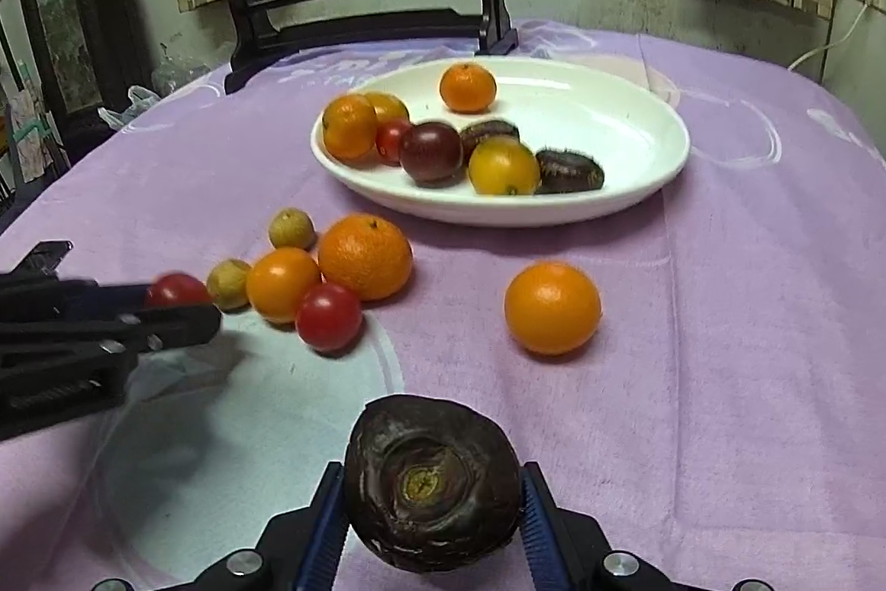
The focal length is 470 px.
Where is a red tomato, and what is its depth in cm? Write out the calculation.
Location: (327, 315)
Endpoints: (313, 348), (344, 287)
Apparent size = √((344 - 313)² + (348 - 287)²) = 68 px
True size ≈ 2.9 cm
Depth = focal length × true size / apparent size = 470 × 2.9 / 68 = 20.0 cm
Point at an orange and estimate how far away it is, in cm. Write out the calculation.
Location: (552, 305)
Endpoints: (518, 274), (586, 341)
Apparent size = √((586 - 518)² + (341 - 274)²) = 95 px
True size ≈ 3.8 cm
Depth = focal length × true size / apparent size = 470 × 3.8 / 95 = 18.8 cm
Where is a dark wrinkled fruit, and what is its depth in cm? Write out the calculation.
Location: (430, 470)
Endpoints: (344, 483), (520, 483)
Apparent size = 520 - 344 = 176 px
True size ≈ 4.2 cm
Depth = focal length × true size / apparent size = 470 × 4.2 / 176 = 11.2 cm
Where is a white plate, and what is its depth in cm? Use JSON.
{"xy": [561, 105], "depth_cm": 33.7}
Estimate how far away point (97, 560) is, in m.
0.147
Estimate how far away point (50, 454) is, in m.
0.184
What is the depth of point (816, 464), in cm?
13.8
